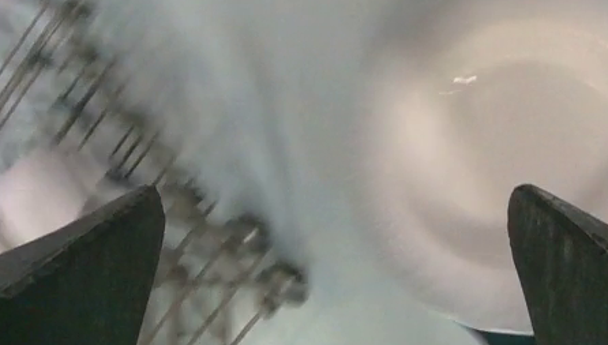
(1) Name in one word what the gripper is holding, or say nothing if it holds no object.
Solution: nothing
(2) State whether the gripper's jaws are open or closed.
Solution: they are open
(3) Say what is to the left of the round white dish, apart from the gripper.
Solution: a metal wire rack
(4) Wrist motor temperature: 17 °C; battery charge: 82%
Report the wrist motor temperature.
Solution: The wrist motor temperature is 17 °C.
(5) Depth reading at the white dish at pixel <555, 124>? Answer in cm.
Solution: Maybe 29.3 cm.
